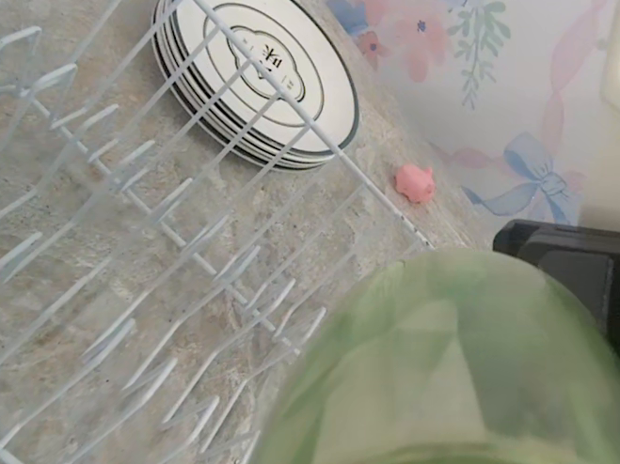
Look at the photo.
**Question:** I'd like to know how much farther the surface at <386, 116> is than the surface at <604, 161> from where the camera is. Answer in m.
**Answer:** By about 0.528 metres.

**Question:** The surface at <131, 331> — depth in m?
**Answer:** Depth: 0.400 metres.

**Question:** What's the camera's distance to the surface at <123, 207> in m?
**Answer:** It's about 0.436 metres away.

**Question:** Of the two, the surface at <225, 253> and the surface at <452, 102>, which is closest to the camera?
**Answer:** The surface at <225, 253> is closer to the camera.

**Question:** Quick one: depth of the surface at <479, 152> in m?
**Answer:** The surface at <479, 152> sits about 0.755 metres away.

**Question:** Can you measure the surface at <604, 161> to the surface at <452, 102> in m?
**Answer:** 0.604 metres or so.

